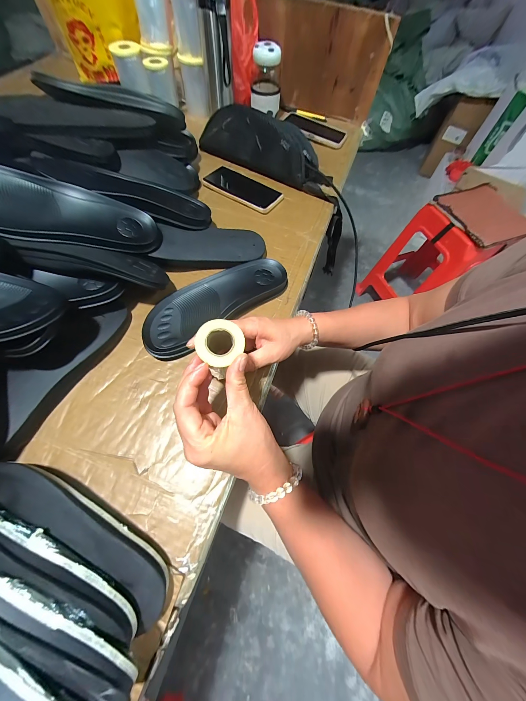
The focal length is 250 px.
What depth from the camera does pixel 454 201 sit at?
39.18 inches

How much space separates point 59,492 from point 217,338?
0.222m

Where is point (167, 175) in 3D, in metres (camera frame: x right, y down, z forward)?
(-0.178, -0.328, 0.462)

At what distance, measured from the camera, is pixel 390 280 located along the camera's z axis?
58.95 inches

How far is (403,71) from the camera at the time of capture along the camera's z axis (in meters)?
1.750

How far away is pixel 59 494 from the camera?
24.6 centimetres

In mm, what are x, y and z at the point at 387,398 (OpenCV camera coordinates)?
(131, 50, 260)

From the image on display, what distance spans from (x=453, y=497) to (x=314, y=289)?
4.179 ft

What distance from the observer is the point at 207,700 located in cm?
70.8

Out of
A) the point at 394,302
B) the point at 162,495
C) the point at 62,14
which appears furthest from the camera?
the point at 62,14

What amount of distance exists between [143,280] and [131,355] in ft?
0.352

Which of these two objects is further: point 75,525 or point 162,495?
point 162,495

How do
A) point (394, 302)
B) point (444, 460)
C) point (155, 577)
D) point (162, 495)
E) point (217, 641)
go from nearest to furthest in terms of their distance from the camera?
point (444, 460) < point (155, 577) < point (162, 495) < point (394, 302) < point (217, 641)

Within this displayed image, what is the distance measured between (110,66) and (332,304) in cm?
116.3

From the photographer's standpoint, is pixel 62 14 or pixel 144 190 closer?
pixel 144 190

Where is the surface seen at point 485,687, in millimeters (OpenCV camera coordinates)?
(129, 196, 143)

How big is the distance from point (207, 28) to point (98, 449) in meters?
0.799

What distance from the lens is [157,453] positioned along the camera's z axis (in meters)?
0.296

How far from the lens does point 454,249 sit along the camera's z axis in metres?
0.901

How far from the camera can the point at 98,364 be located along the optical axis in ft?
1.130

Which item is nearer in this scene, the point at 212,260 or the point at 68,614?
the point at 68,614

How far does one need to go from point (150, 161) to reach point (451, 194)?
43.64 inches

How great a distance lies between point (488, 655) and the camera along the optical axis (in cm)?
14.4
